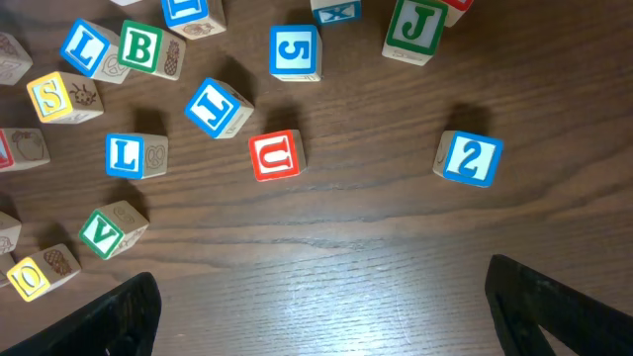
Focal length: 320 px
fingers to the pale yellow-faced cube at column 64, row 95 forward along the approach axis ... 15.8 cm.
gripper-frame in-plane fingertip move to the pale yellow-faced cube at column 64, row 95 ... Left by 17.9 cm / up by 3.0 cm.
